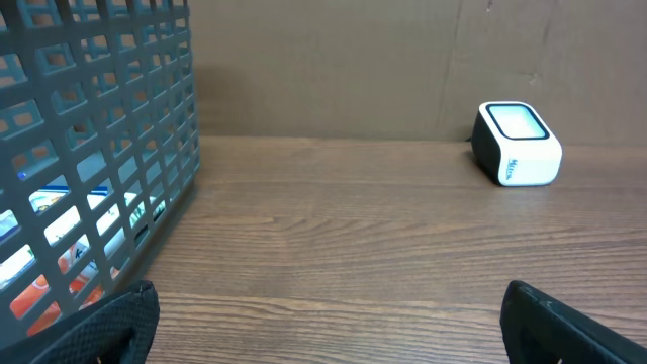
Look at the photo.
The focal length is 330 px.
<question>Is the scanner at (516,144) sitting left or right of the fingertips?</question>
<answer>right</answer>
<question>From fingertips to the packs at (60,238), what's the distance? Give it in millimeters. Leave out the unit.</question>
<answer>191</answer>
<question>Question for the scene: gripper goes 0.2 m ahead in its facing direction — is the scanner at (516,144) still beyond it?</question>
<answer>Yes.</answer>
